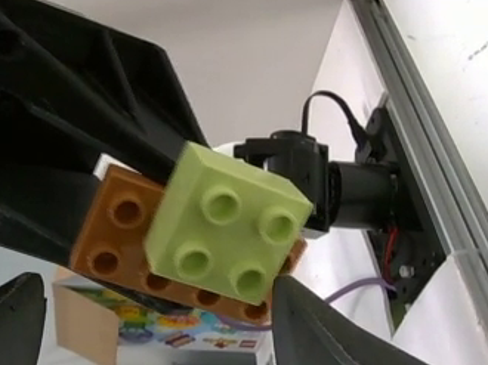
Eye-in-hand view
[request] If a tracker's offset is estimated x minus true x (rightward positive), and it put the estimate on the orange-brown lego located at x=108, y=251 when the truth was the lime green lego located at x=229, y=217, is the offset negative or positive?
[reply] Negative
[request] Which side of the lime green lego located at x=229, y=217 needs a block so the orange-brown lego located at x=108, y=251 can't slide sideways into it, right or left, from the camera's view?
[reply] Left
